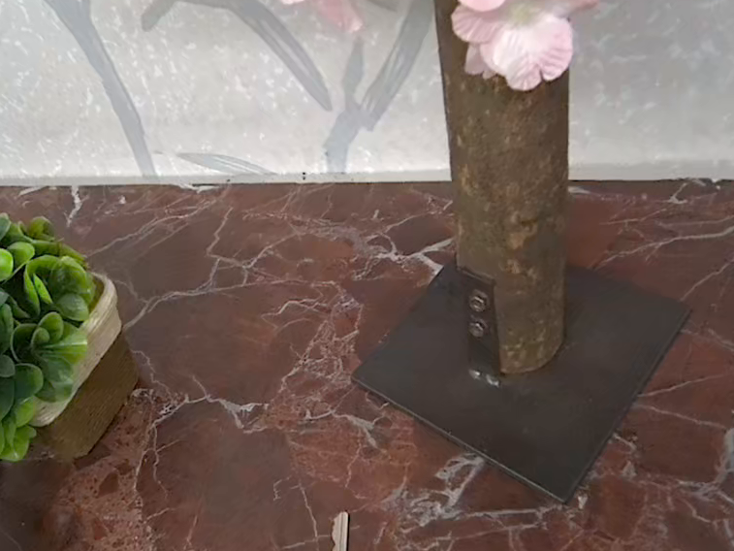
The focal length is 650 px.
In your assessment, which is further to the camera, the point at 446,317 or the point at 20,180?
the point at 20,180

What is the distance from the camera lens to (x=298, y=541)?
0.351 m

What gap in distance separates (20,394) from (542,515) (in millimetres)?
283

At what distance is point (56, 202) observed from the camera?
2.053 ft

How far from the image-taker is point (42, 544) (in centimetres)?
37.1

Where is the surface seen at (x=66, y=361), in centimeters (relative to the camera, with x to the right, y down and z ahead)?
(-17.4, 4.6, 35.2)

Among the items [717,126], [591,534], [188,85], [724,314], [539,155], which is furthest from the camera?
[188,85]

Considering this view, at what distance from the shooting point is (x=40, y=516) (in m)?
0.384

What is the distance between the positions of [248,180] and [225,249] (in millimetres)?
107

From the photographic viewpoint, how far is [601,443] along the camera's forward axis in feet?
1.188

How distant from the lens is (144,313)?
1.624 ft

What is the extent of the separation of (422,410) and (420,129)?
0.799ft

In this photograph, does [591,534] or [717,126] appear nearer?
[591,534]

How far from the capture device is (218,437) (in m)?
0.404

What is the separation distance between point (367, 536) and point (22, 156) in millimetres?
567

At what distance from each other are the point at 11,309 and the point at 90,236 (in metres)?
0.259

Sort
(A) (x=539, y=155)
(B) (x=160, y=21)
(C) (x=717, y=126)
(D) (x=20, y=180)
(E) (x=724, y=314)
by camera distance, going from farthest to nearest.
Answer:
1. (D) (x=20, y=180)
2. (B) (x=160, y=21)
3. (C) (x=717, y=126)
4. (E) (x=724, y=314)
5. (A) (x=539, y=155)

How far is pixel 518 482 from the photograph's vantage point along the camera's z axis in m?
0.357

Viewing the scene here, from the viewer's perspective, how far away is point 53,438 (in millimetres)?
371

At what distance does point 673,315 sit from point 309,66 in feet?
1.032

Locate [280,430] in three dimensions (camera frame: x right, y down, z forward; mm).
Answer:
(-56, 92, 402)

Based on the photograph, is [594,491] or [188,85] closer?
[594,491]

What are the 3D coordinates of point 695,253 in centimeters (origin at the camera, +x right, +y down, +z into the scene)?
(19.8, -1.0, 44.4)
